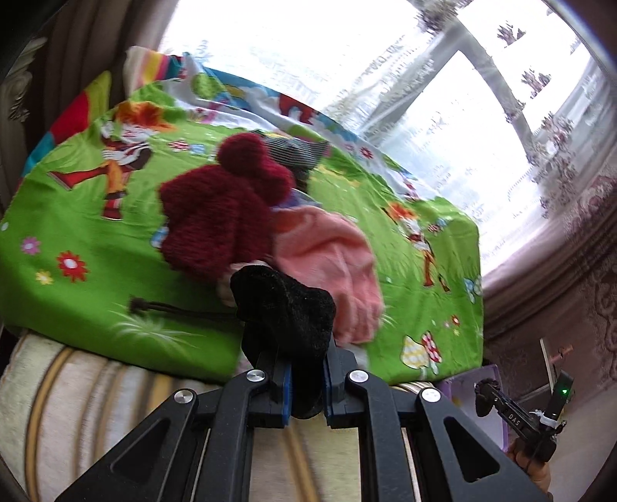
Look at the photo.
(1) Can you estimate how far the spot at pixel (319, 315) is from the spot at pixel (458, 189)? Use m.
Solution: Around 0.937 m
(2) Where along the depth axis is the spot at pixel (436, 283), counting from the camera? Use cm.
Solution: Around 44.0 cm
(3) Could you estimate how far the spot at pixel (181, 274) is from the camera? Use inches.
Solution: Around 7.7 in
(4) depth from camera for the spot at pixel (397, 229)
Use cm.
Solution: Around 48.9 cm
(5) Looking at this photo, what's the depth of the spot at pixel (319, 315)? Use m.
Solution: Around 0.095 m
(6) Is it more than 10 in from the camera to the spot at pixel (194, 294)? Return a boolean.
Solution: False
